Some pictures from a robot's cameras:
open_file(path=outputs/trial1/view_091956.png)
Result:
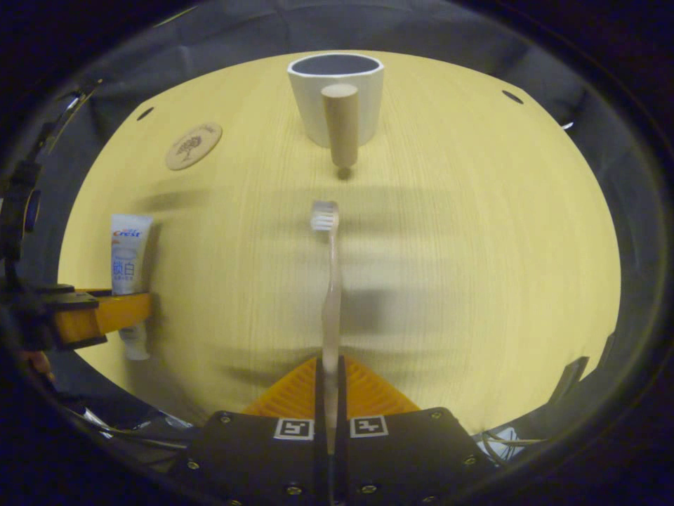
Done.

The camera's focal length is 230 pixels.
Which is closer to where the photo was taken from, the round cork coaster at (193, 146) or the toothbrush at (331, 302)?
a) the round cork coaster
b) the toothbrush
b)
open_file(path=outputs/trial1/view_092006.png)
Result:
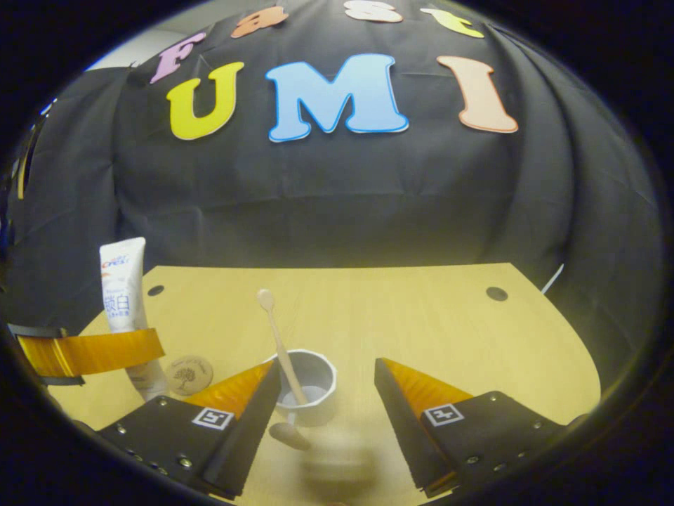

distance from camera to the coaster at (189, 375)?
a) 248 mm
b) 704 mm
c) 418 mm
a)
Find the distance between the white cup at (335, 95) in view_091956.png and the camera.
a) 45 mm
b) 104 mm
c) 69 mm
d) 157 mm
b)
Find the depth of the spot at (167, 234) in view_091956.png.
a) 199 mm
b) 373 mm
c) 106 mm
a)
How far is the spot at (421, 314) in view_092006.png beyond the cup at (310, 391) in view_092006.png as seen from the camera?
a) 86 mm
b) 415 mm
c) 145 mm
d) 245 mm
c)
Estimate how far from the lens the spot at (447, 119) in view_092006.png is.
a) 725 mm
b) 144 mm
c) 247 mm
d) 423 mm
d)
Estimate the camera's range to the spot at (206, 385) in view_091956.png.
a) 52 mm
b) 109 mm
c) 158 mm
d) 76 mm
c)
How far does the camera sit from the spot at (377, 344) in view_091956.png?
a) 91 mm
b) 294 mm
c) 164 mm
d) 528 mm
c)
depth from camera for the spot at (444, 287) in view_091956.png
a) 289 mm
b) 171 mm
b)
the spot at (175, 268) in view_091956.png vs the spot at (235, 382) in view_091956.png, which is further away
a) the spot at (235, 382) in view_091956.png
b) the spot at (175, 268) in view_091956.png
b)
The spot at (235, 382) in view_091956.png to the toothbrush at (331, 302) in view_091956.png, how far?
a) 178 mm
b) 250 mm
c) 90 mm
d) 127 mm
d)
